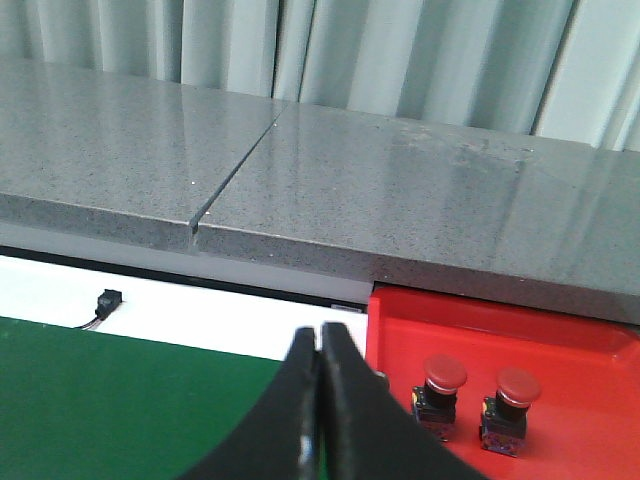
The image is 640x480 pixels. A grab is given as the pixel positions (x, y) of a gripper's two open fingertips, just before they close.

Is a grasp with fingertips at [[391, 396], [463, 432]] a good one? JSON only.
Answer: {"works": false, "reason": "slips"}

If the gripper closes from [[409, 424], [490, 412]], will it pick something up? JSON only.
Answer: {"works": false, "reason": "slips"}

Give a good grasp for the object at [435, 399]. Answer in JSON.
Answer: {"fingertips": [[406, 381], [472, 406]]}

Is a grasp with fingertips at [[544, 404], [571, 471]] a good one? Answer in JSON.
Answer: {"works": false, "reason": "slips"}

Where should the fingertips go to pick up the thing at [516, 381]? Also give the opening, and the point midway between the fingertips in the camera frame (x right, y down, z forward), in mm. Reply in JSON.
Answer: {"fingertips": [[485, 375], [537, 441]], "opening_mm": 75, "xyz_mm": [171, 157, 439]}

